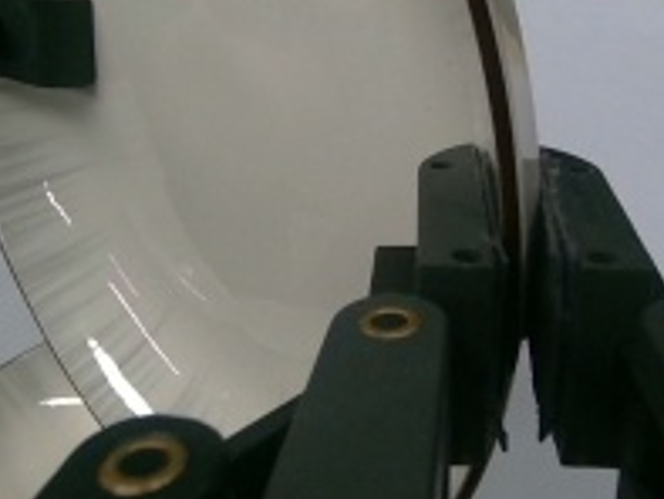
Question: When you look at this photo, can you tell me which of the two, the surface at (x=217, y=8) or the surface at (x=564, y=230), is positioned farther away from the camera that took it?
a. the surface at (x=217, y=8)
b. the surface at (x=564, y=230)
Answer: a.

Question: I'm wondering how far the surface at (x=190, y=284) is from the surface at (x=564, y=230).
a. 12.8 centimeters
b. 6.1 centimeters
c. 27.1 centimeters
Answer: a.

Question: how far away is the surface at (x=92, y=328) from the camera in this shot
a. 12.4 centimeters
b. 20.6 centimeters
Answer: b.

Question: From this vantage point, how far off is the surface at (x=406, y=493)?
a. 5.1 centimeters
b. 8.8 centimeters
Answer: a.

